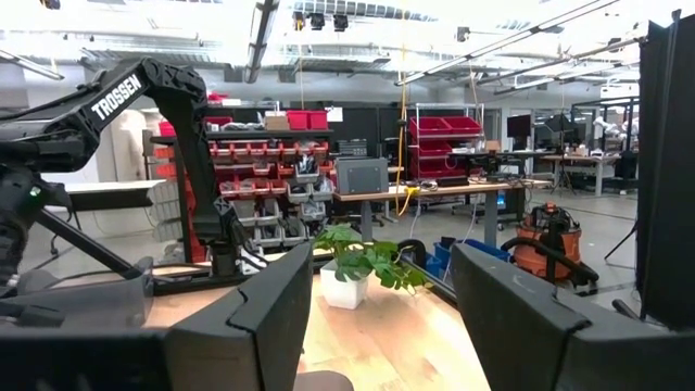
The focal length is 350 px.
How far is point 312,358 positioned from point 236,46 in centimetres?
495.4

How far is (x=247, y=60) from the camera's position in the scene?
474.8 cm

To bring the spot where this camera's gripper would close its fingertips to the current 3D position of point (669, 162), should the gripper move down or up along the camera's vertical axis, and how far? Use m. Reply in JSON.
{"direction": "up", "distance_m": 0.197}

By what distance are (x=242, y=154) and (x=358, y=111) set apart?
2.912 m

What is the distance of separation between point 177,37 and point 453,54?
3.541 metres

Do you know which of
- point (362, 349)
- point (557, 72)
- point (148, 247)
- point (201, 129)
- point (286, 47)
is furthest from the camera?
point (557, 72)

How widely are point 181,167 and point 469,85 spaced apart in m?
4.425

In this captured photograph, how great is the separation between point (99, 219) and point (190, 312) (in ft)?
12.362

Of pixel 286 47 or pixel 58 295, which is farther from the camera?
pixel 286 47

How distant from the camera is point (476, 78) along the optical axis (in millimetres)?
5227

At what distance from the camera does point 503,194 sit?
3.546 metres

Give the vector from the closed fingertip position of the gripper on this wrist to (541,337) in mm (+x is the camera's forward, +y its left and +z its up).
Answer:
(-44, -25, -8)

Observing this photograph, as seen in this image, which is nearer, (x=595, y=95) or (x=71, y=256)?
(x=71, y=256)

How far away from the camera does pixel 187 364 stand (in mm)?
38

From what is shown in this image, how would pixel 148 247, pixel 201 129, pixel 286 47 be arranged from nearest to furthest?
pixel 201 129, pixel 148 247, pixel 286 47

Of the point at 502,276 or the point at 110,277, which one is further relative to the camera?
the point at 110,277

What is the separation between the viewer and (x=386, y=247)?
0.607 metres

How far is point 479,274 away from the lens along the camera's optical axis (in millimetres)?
87

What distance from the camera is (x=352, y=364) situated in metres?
0.432

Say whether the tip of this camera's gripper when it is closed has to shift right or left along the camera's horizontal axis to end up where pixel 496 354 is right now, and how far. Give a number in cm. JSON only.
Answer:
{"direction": "right", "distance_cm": 2.3}

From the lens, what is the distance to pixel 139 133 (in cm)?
444.1

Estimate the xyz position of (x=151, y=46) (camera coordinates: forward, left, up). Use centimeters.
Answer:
(453.8, 256.8, 196.6)

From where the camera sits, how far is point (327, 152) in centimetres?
240.0

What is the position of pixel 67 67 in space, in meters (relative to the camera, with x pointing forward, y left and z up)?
(4.669, 3.769, 1.734)

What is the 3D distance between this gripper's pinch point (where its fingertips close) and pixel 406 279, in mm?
513

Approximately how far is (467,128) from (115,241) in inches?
174.46

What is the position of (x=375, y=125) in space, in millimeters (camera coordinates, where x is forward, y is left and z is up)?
(4929, -372, 1002)
